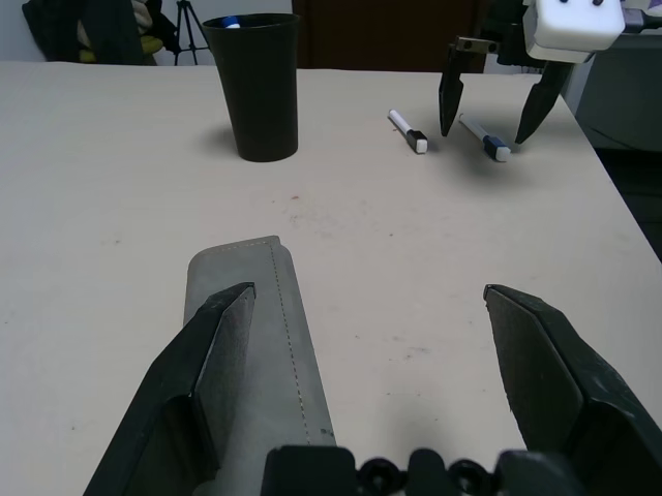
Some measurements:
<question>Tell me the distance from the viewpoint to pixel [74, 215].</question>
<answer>31.8 cm.</answer>
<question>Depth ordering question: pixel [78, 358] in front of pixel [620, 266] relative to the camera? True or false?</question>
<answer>True.</answer>
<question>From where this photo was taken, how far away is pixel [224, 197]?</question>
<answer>33.2 cm.</answer>
